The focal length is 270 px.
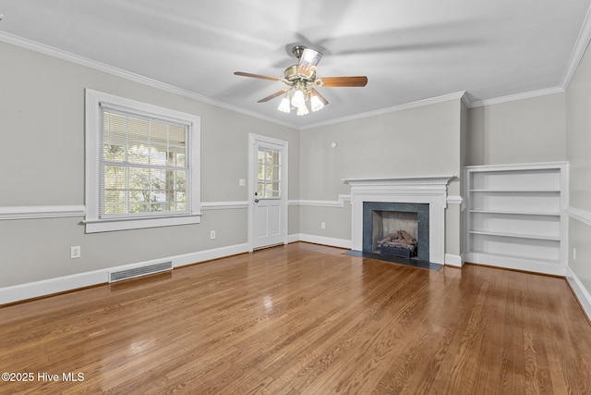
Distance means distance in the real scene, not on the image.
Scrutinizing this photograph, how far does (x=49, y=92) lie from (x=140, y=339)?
2.62m

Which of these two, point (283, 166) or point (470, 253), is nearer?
point (470, 253)

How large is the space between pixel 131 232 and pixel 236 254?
1661mm

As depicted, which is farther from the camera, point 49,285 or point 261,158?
point 261,158

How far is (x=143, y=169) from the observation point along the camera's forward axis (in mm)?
3520

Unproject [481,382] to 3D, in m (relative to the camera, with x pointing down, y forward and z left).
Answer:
(1.04, 1.54, -1.05)

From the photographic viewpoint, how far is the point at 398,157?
14.7ft

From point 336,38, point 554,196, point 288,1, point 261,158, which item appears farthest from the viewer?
point 261,158

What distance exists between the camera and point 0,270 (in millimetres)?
2496

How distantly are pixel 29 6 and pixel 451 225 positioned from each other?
16.6 ft

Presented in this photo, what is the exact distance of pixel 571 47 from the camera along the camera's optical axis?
261 cm

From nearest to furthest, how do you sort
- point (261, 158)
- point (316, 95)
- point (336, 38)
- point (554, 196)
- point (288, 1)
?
point (288, 1)
point (336, 38)
point (316, 95)
point (554, 196)
point (261, 158)

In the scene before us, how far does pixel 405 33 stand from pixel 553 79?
2.34 metres

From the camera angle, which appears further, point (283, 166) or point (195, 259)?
point (283, 166)

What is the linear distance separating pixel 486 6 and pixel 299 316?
9.34ft

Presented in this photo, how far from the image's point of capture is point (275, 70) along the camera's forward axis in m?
3.17

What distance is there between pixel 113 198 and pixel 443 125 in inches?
179

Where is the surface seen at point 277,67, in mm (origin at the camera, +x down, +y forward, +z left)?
(-1473, 3096, 205)

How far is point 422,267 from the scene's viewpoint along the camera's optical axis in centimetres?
381

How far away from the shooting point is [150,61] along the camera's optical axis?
2.99 metres

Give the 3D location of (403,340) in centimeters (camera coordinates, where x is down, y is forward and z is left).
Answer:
(103, 195, -77)

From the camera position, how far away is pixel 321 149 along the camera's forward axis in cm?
548

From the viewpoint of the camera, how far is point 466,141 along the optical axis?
418 cm
